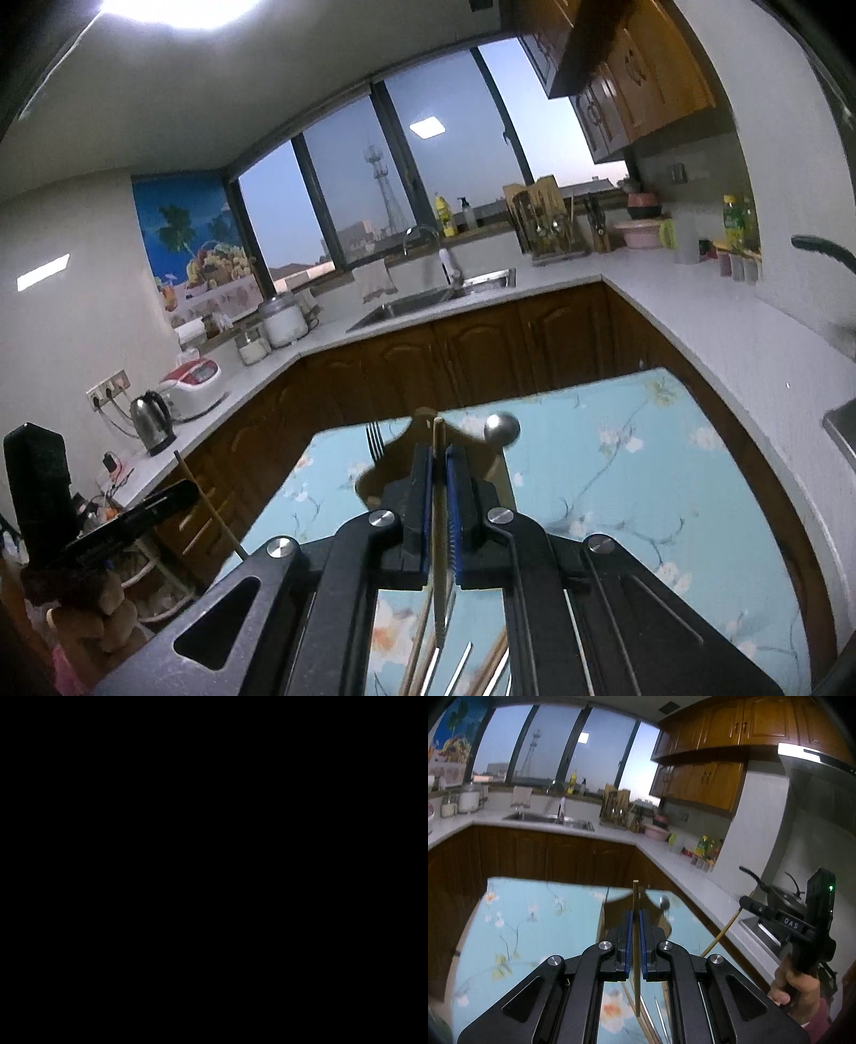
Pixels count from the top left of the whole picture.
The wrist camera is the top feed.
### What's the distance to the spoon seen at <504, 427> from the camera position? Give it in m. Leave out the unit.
0.310

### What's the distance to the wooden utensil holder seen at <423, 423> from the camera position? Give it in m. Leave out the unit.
0.333

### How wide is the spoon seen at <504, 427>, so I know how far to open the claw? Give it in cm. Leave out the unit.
3.6

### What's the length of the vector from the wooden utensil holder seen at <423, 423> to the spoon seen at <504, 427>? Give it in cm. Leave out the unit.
8.1

